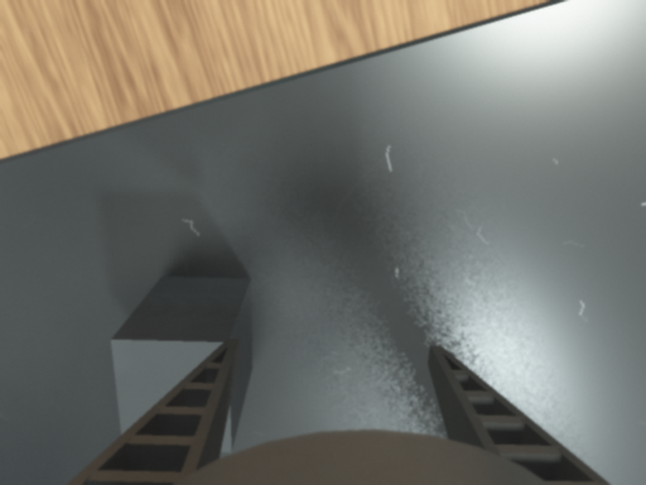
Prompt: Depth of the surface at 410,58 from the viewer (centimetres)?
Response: The z-distance from the camera to the surface at 410,58 is 19.6 centimetres.

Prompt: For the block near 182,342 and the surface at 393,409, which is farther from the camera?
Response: Looking at the block near 182,342 and the surface at 393,409, the one further back is the surface at 393,409.

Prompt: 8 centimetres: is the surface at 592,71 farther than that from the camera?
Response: Yes

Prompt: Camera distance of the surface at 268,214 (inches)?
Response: The z-distance from the camera to the surface at 268,214 is 8.5 inches.

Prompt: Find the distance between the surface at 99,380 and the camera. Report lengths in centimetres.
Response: The surface at 99,380 lies at roughly 24.0 centimetres from the camera.

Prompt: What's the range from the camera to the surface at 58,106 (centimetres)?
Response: The distance from the camera to the surface at 58,106 is 88.0 centimetres.

